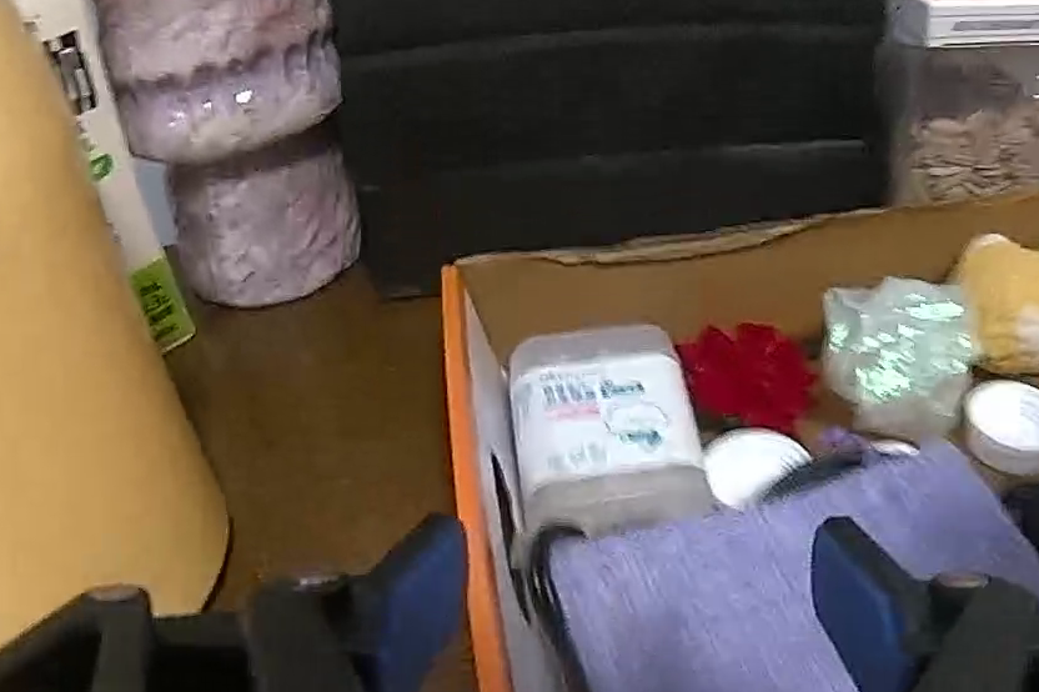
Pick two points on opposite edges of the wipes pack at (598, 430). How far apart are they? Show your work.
True size: about 6.3 cm
Edge pixels: (513, 442), (695, 418)
Size in the image = sqrt((695 - 513)^2 + (442 - 418)^2) = 184 px
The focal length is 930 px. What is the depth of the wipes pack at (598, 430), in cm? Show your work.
Distance from the camera = focal length * true size / size in the image = 930 * 6.3 / 184 = 31.8 cm
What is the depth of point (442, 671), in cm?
28.3
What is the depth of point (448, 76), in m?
0.41
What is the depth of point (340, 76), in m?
0.41
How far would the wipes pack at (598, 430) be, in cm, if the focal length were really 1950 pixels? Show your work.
Distance from the camera = focal length * true size / size in the image = 1950 * 6.3 / 184 = 66.8 cm
